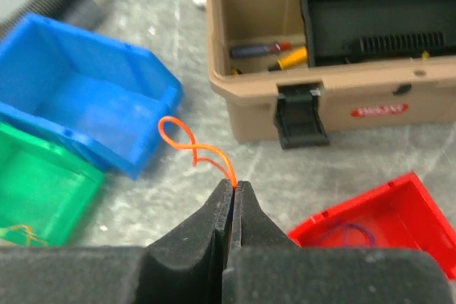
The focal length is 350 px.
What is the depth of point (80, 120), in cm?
54.8
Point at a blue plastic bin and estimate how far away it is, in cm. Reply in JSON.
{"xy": [81, 88], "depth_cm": 57.4}
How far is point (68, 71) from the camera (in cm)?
58.2
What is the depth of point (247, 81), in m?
0.366
